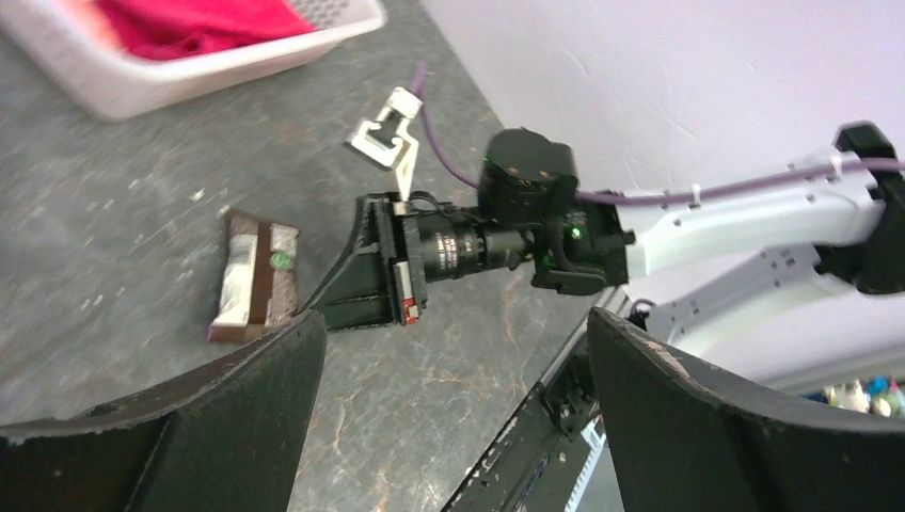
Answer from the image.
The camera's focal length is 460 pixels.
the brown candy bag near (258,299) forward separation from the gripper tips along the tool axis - 4.6 in
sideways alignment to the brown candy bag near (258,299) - Left: 5.9 in
